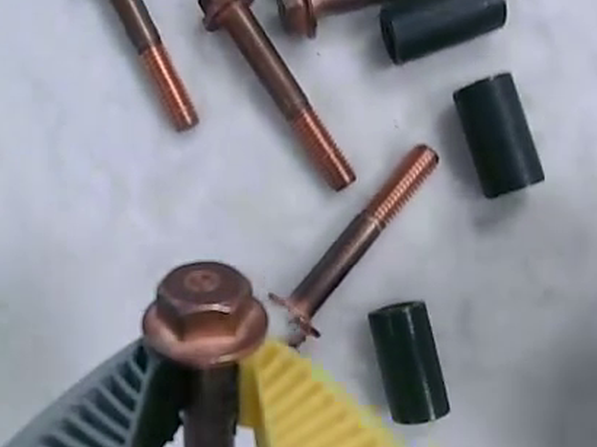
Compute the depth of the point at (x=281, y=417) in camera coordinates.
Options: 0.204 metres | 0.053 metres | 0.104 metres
0.104 metres

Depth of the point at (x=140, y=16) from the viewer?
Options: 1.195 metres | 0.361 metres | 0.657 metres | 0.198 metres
0.198 metres

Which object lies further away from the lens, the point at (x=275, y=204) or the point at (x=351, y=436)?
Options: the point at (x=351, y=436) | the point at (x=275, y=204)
the point at (x=275, y=204)

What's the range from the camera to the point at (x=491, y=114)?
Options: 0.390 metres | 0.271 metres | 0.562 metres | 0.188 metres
0.188 metres

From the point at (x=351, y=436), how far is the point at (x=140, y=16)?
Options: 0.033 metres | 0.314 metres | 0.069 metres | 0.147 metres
0.147 metres

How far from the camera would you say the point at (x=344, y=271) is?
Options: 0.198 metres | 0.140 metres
0.198 metres

